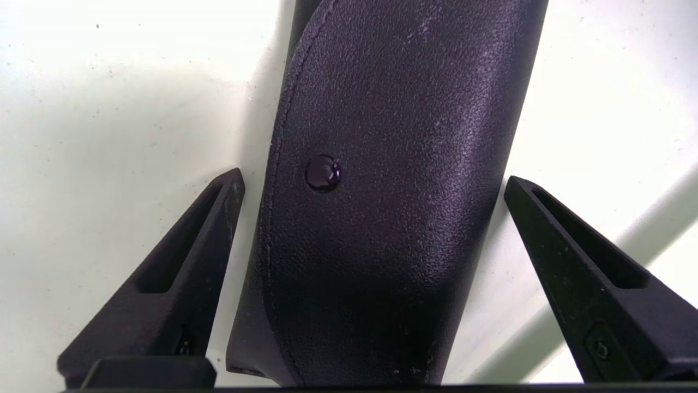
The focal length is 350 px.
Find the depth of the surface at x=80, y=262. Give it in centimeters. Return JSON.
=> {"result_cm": 12.7}
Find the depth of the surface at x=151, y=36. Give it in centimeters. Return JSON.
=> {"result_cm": 11.8}
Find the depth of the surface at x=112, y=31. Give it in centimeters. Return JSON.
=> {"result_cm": 11.7}
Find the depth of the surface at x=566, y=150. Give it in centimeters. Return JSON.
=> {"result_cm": 12.9}
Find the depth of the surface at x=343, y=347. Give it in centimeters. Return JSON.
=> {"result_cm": 9.7}
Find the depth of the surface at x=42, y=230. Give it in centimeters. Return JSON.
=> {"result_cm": 12.5}
